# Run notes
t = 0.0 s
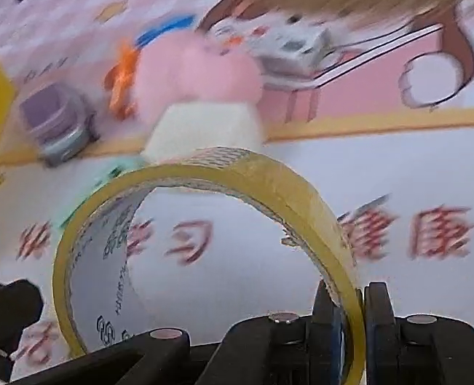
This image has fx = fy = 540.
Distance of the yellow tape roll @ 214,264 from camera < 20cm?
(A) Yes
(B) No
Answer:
B
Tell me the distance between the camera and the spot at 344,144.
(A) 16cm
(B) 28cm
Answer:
B
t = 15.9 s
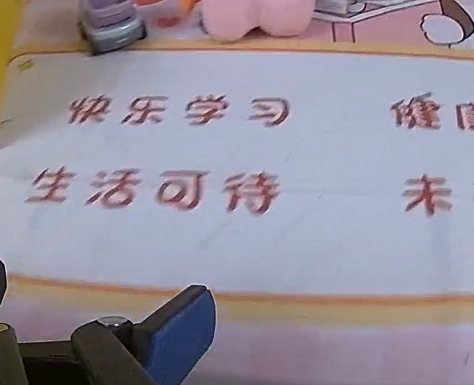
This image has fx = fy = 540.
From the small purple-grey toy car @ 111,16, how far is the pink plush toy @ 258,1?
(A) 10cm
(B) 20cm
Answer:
A
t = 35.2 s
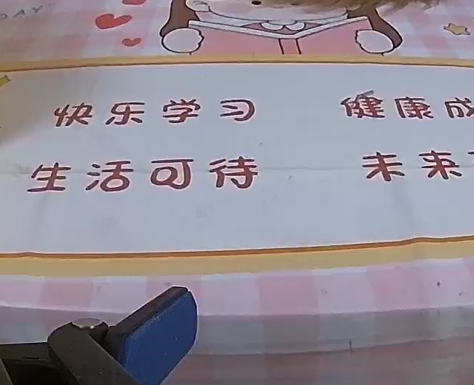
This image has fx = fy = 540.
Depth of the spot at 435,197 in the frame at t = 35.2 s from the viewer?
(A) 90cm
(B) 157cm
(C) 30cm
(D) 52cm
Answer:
C
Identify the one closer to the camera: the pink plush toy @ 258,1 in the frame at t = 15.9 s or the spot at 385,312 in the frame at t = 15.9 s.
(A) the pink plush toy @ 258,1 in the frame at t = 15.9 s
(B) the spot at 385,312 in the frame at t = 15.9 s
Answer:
B
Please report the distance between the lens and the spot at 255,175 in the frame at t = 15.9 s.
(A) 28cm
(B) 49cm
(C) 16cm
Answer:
A
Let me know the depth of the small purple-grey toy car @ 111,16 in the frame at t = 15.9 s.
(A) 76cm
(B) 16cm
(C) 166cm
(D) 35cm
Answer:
D
